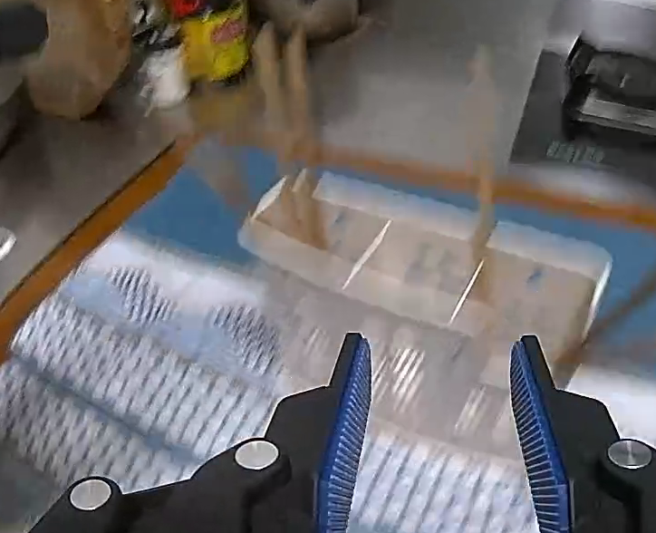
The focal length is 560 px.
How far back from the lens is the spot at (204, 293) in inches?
19.0
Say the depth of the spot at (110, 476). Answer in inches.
14.0
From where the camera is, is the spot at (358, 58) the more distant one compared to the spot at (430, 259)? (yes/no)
yes
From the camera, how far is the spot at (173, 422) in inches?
15.2
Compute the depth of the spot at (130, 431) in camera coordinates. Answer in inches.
15.1
